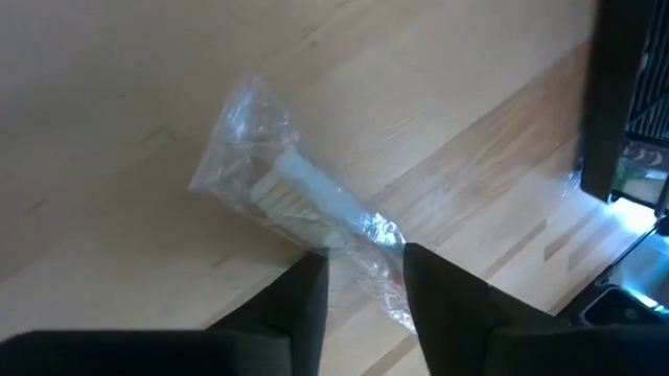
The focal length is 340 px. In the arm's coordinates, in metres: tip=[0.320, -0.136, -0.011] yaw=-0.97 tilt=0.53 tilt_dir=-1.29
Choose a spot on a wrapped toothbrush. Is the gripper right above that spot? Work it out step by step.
Wrapped toothbrush: pixel (315, 210)
Spot straight below the gripper: (364, 246)
Offset right in the picture ≈ -0.017 m
Offset up in the picture ≈ 0.019 m
Picture right, in the arm's axes = (cos(yaw), sin(yaw)) = (cos(-0.97), sin(-0.97)) = (0.565, -0.825)
Picture up, in the arm's axes = (-sin(yaw), cos(yaw)) = (0.825, 0.565)
Move = offset right · picture right + offset up · picture up = -0.017 · (0.565, -0.825) + 0.019 · (0.825, 0.565) = (0.006, 0.025) m
Goal = tip + move = (0.320, -0.136) + (0.006, 0.025) = (0.326, -0.111) m
Distance to move = √(0.006² + 0.025²) = 0.026 m
Lined up (within 0.02 m)? 0.026 ≥ 0.02, so no
